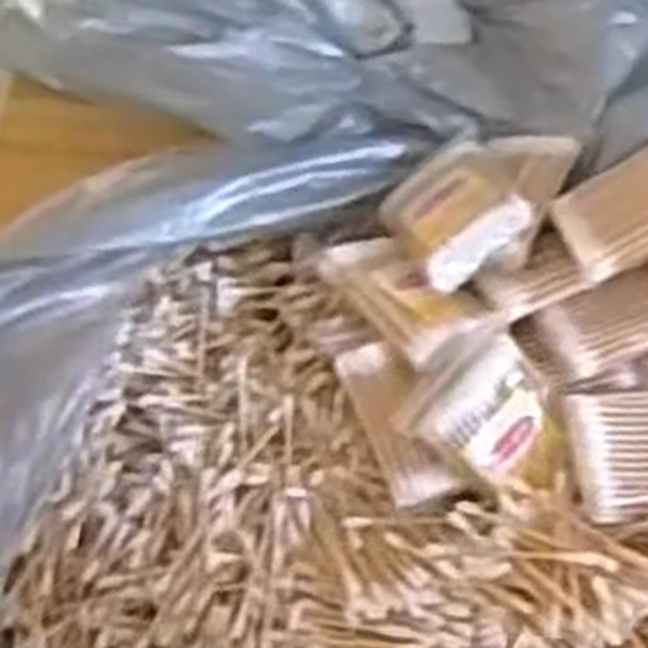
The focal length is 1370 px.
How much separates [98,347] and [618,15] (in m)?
0.292

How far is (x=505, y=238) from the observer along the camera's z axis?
0.614m

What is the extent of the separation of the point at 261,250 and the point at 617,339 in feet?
0.589

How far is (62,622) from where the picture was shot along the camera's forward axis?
597mm

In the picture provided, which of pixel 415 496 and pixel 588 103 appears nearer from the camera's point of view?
pixel 415 496

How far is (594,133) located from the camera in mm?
640

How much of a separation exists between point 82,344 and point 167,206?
0.074 metres

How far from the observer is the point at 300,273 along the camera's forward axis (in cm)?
67.2

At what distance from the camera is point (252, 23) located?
24.75 inches

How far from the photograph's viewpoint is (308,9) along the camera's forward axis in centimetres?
63.7

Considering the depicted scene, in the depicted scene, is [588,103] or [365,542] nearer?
[365,542]

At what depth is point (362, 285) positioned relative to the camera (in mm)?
616

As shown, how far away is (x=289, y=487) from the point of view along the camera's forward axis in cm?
61.1

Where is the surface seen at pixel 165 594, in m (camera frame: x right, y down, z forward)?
(-0.068, 0.116, 0.594)

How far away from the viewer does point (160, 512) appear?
609 millimetres

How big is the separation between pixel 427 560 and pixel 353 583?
3.3cm

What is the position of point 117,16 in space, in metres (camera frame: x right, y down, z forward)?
(-0.085, -0.128, 0.600)

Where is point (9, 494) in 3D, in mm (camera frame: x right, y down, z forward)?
(-124, 68, 558)

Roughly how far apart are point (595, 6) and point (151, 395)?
0.278 meters
